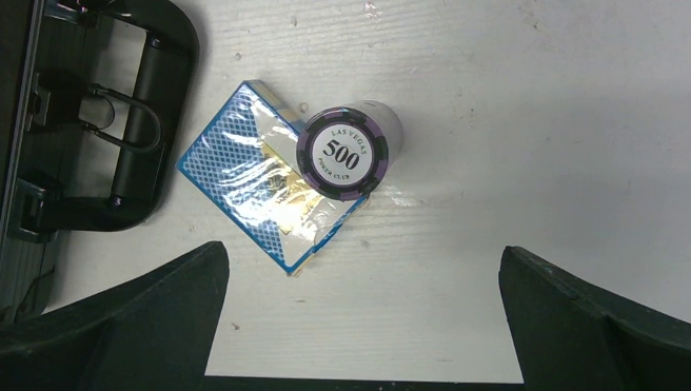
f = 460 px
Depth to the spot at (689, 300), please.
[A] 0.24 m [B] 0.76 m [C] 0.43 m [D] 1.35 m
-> A
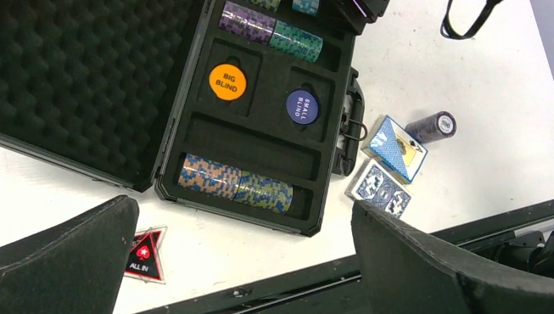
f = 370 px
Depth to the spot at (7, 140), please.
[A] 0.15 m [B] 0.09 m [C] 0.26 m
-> C
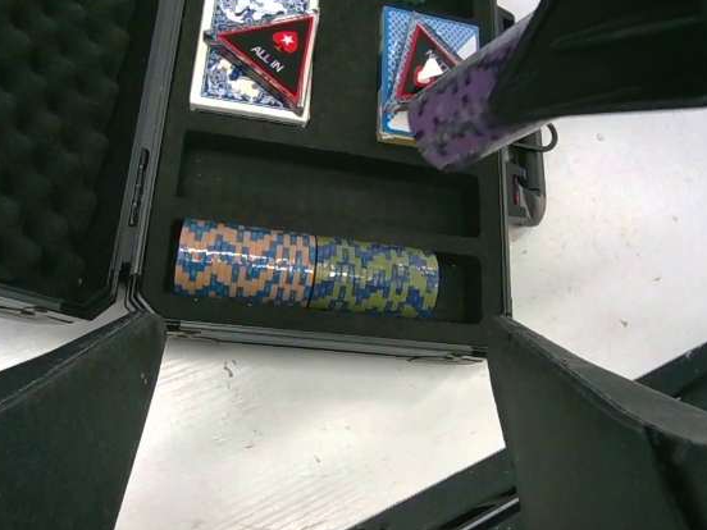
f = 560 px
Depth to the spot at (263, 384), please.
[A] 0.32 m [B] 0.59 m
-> A
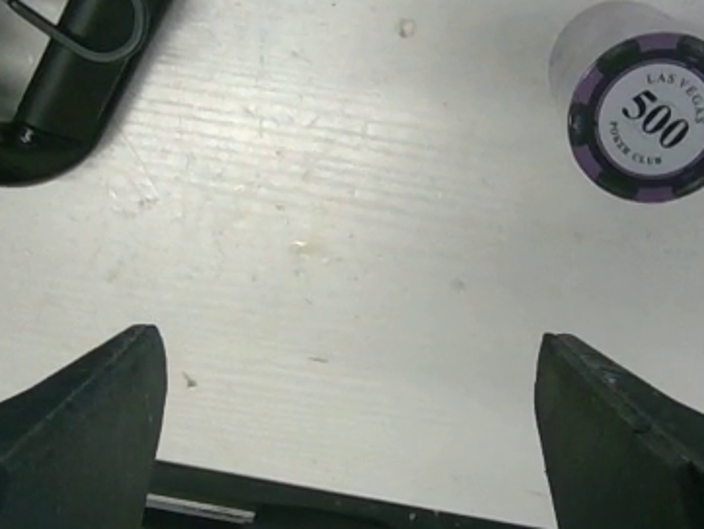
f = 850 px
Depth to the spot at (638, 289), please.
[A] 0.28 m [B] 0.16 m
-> A
